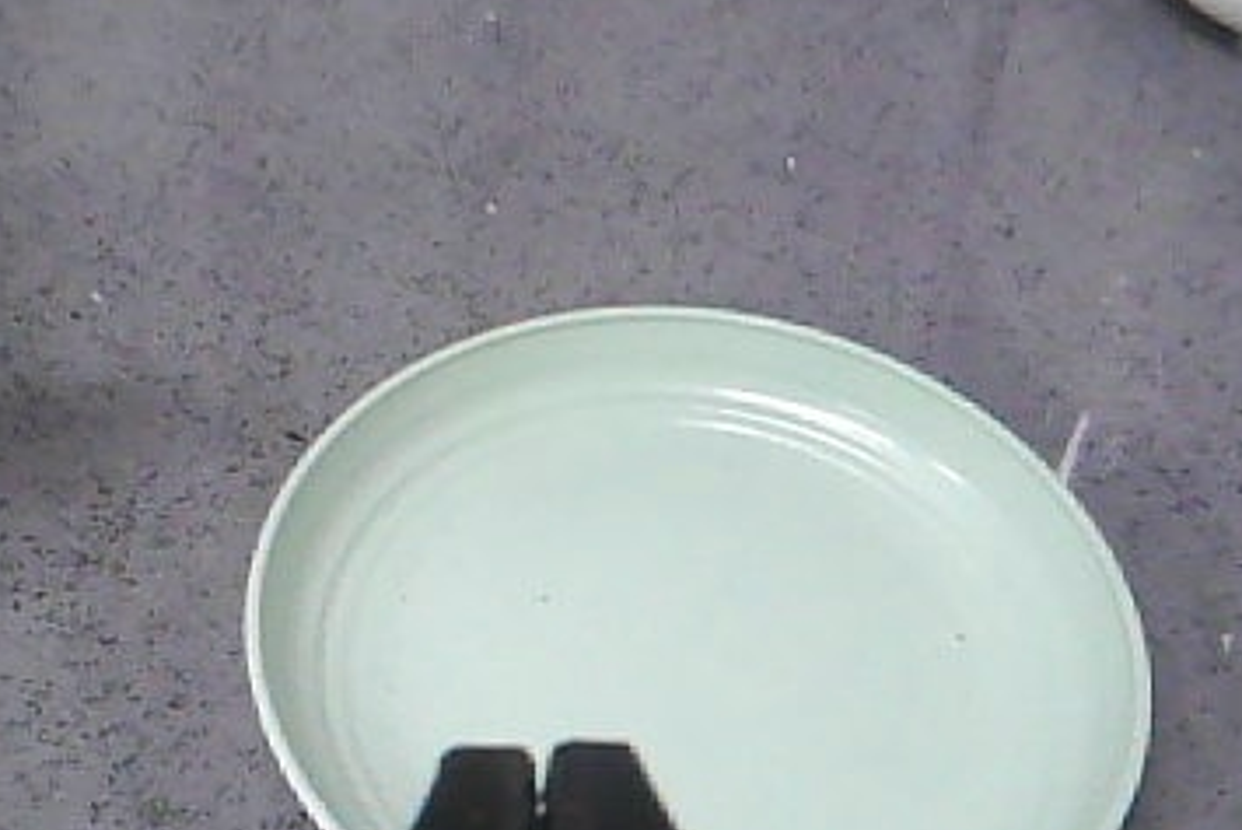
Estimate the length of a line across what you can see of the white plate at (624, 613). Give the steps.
Actual size ≈ 19.5 cm
Edges: (276, 510), (1138, 766)
Size in pixels = √((1138 - 276)² + (766 - 510)²) = 899 px
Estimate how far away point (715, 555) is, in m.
0.421
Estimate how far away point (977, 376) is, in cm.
48.5
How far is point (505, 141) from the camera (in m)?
0.555
